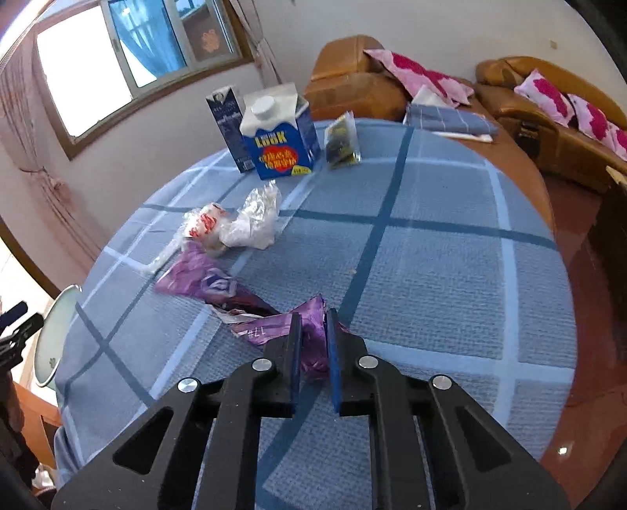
Prompt: How far away does the tablecloth at (x=431, y=255) sit from the point where this was shot?
Response: roughly 157 mm

Prompt: Give me the range from the camera to pixel (x=389, y=75).
Response: roughly 954 mm

Prompt: Seen from the camera, which is farther off, pixel (x=437, y=381) or the purple wrapper at (x=274, y=328)?
Response: the purple wrapper at (x=274, y=328)

Prompt: which of pixel (x=403, y=254) and pixel (x=336, y=60) does the camera see from farther away
Response: pixel (x=336, y=60)

Prompt: Less than 270 mm from the camera: is that where pixel (x=476, y=229) is?
Response: yes

Prompt: Depth-wise, which is further back, pixel (x=350, y=370) or pixel (x=276, y=223)?
Response: pixel (x=276, y=223)

